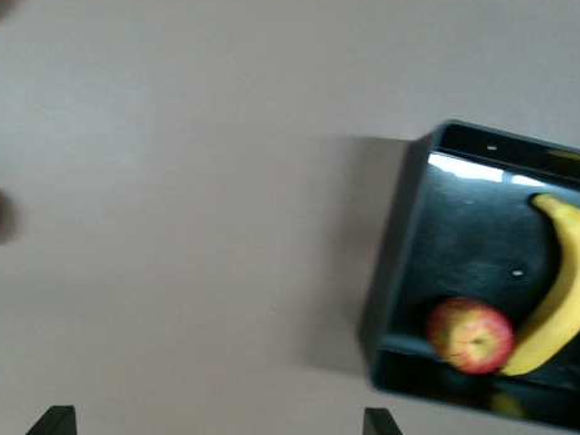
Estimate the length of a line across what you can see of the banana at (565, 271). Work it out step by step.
Real size ~ 15.4 cm
Edges: (550, 359), (577, 208)
Apparent size = sqrt((577 - 550)**2 + (359 - 208)**2) = 153 px
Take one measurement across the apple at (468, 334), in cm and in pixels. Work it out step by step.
Real size ~ 6.7 cm
Edges: (449, 365), (488, 306)
Apparent size = sqrt((488 - 449)**2 + (365 - 306)**2) = 71 px
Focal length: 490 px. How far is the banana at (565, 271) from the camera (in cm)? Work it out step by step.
Depth = focal length * real size / apparent size = 490 * 15.4 / 153 = 49.3 cm
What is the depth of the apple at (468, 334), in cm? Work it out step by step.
Depth = focal length * real size / apparent size = 490 * 6.7 / 71 = 46.2 cm
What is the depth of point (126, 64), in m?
0.484
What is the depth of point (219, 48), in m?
0.482
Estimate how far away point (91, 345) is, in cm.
53.1
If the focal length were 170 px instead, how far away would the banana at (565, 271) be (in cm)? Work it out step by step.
Depth = focal length * real size / apparent size = 170 * 15.4 / 153 = 17.1 cm
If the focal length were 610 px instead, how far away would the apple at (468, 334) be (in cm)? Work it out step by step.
Depth = focal length * real size / apparent size = 610 * 6.7 / 71 = 57.6 cm
